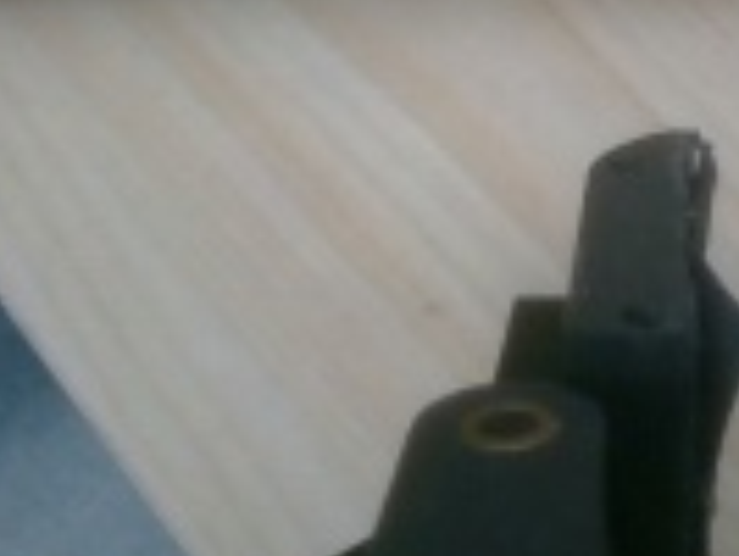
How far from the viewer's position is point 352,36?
0.151 m

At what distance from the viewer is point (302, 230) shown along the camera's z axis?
0.149 metres

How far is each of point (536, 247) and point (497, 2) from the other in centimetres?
3.1

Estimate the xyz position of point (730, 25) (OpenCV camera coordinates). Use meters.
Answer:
(0.042, -0.030, 0.135)

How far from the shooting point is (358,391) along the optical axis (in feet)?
0.471

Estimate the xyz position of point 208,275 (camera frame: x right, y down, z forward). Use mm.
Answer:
(-18, -1, 153)

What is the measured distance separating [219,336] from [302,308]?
0.011 metres

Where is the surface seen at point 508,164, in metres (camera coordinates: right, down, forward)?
(0.016, -0.013, 0.141)

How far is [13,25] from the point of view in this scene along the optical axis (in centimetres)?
16.8

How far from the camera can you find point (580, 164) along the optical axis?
13.9 cm

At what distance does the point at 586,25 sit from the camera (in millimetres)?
141

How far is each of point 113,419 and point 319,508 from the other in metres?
0.028

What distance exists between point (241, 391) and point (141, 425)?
0.013 meters

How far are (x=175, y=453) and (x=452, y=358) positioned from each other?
0.034 m

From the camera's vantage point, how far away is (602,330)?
2.91 inches

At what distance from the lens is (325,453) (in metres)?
0.144

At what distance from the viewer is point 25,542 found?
228 millimetres
